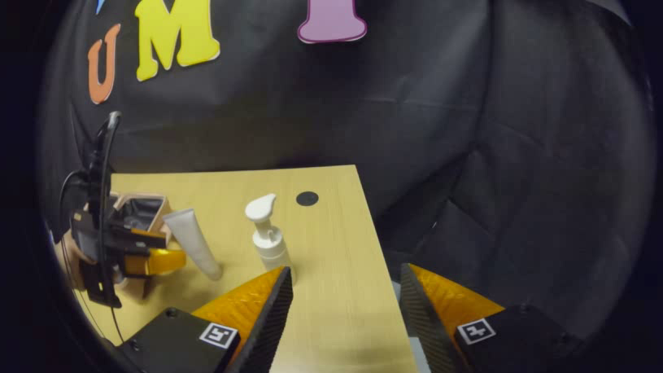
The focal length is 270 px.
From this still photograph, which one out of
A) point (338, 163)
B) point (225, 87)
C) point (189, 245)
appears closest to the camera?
point (189, 245)

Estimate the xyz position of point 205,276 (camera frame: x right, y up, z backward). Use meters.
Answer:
(-0.256, -0.209, -0.470)

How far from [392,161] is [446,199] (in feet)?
1.056

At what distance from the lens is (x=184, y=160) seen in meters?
0.756

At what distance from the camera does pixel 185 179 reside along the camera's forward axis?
76.3cm

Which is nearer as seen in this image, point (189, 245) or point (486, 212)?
point (189, 245)

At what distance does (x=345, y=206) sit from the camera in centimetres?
65.9

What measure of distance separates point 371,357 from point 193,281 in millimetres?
370

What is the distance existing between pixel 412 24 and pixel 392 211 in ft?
2.372

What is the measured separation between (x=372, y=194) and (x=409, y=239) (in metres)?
0.363

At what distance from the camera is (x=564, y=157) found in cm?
47.3

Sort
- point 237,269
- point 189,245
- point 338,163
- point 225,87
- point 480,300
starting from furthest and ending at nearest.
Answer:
point 338,163 > point 225,87 > point 237,269 > point 189,245 > point 480,300

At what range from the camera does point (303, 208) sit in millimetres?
652

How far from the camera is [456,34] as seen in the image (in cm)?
58.0

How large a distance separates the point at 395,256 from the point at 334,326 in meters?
0.847

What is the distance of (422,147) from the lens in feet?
2.653

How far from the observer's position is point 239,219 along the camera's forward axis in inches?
24.40

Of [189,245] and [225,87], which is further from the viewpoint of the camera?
[225,87]

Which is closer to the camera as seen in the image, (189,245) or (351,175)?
(189,245)

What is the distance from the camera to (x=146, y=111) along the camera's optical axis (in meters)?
0.632

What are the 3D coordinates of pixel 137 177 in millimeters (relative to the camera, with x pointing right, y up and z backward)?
(-690, 25, -767)

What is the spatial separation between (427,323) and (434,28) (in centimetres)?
77.0

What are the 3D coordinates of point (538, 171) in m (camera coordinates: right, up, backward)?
(0.559, 0.039, -0.563)
